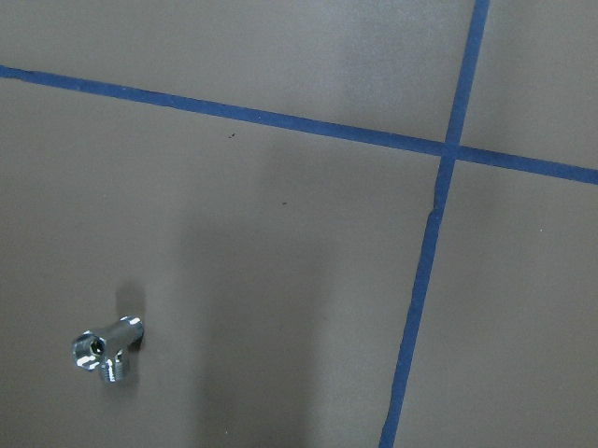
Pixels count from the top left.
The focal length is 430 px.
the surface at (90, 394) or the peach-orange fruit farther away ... No peach-orange fruit visible.
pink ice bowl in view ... No.
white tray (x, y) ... No white tray visible.
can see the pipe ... Yes.
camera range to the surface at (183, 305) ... 332 millimetres.
